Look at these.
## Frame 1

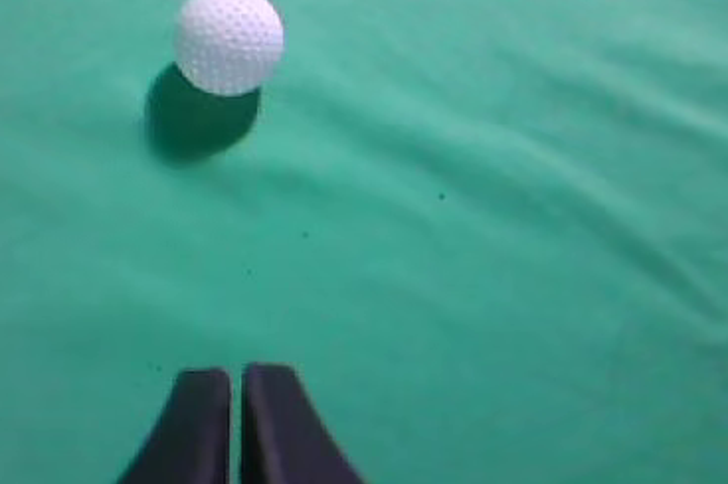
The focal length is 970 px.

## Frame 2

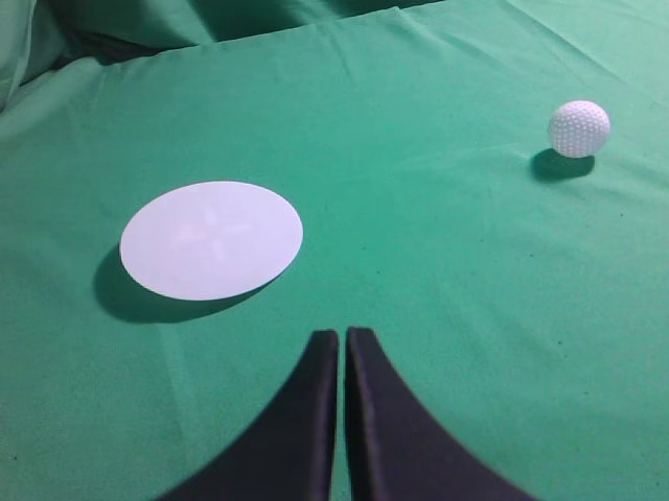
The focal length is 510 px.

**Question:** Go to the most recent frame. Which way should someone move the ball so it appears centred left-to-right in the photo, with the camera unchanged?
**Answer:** left

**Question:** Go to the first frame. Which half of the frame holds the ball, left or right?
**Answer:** left

